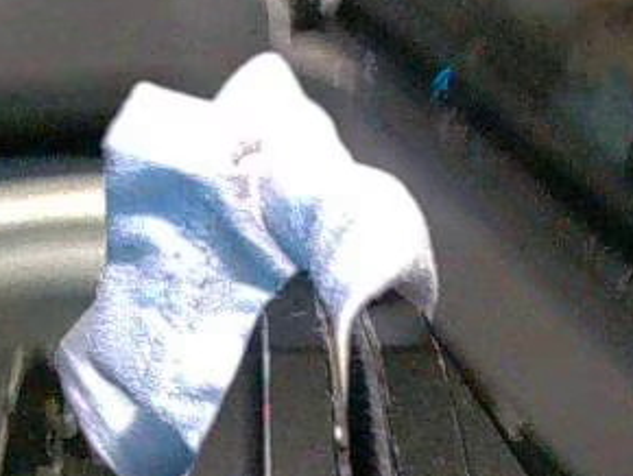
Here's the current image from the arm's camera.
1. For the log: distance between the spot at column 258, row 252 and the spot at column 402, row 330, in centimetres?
Approx. 4.1 cm.
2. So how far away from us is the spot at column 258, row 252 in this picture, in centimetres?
Approx. 12.7 cm.
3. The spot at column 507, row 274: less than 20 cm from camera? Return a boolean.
False
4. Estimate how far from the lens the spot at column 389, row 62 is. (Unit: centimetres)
Approx. 41.0 cm.
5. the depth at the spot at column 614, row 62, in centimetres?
Approx. 36.4 cm.
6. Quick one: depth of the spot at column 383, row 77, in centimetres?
Approx. 41.1 cm.
